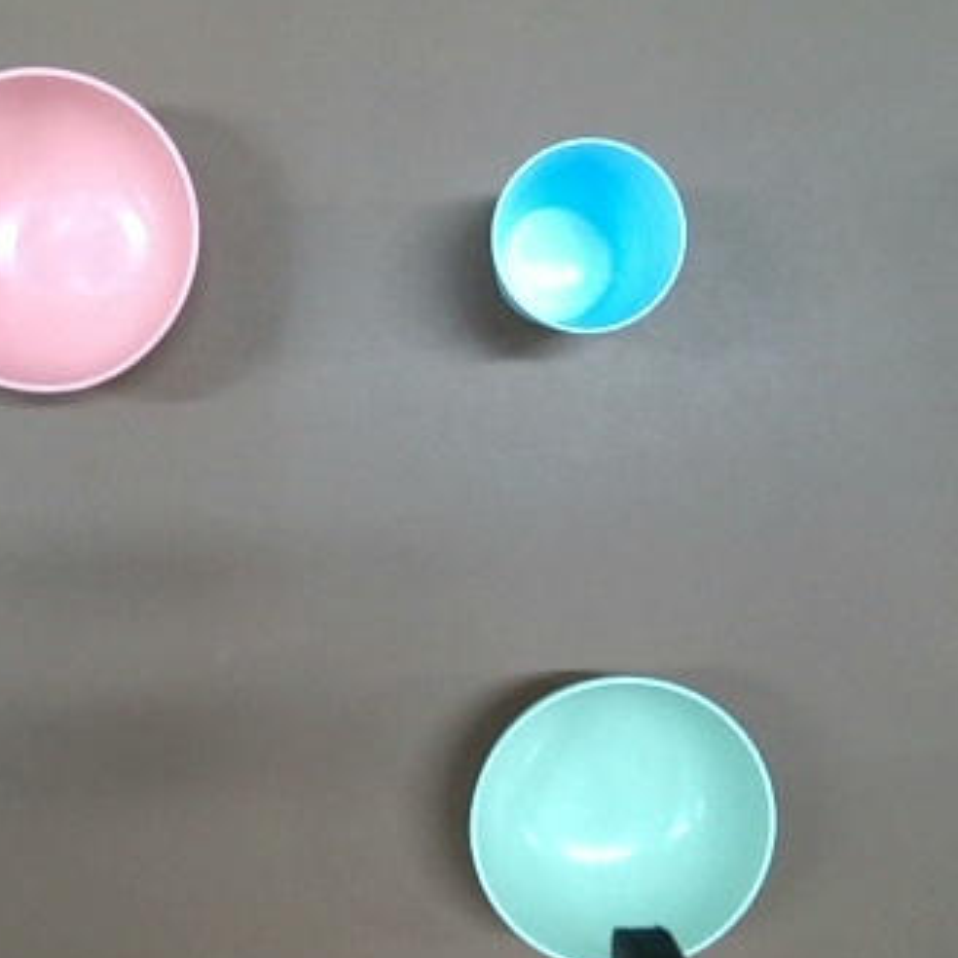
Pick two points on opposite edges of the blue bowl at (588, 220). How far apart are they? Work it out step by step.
Real size ≈ 8.4 cm
Opposite edges: (588, 138), (588, 331)
Size in pixels = 331 − 138 = 193 px
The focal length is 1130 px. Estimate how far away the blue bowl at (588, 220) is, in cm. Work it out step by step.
Distance from the camera = focal length × real size ÷ size in pixels = 1130 × 8.4 ÷ 193 = 49.2 cm
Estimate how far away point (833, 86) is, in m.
0.511
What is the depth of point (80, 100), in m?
0.478
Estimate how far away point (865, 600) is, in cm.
53.5
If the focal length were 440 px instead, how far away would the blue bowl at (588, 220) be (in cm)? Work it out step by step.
Distance from the camera = focal length × real size ÷ size in pixels = 440 × 8.4 ÷ 193 = 19.2 cm
